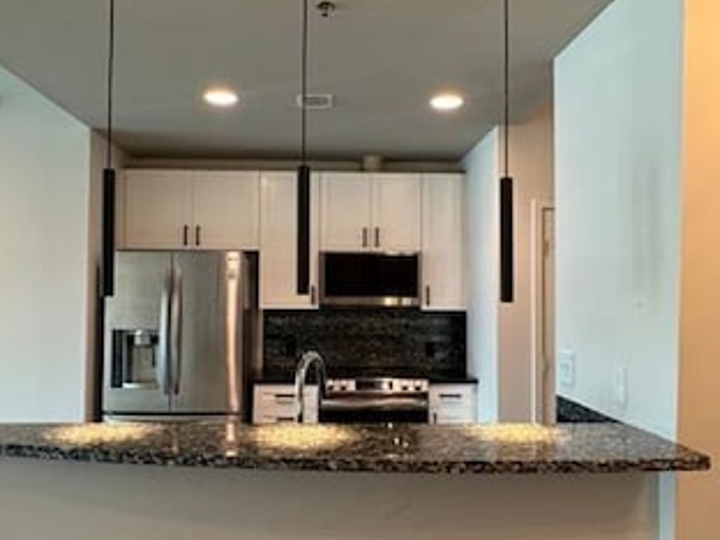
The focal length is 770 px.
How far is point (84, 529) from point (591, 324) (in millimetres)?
1867

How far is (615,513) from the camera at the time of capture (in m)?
2.22

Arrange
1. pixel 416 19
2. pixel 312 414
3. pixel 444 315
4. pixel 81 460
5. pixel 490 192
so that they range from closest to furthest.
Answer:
pixel 81 460 → pixel 416 19 → pixel 312 414 → pixel 490 192 → pixel 444 315

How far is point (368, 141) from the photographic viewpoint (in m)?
4.94

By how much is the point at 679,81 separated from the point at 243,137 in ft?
10.2

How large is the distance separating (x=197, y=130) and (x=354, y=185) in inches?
44.2

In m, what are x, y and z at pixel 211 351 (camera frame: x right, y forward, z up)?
(-0.92, 4.68, -0.51)

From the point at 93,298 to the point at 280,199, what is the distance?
4.45 feet

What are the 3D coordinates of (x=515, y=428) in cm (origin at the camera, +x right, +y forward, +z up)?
(50, 247, -51)

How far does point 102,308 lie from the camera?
470 cm

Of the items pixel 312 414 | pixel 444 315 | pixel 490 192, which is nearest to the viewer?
pixel 312 414

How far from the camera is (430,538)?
2174 millimetres

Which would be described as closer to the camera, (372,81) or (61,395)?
(372,81)

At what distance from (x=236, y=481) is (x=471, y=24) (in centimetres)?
185

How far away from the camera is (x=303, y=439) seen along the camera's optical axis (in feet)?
7.16

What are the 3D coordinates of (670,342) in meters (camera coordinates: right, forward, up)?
(0.89, 2.25, -0.21)

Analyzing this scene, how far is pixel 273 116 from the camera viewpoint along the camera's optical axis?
170 inches

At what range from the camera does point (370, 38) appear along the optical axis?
9.98 feet

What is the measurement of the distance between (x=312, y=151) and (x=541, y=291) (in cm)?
183

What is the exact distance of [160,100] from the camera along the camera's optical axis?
3.97m

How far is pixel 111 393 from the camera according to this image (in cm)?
464

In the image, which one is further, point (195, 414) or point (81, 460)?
point (195, 414)

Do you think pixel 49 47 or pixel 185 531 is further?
pixel 49 47
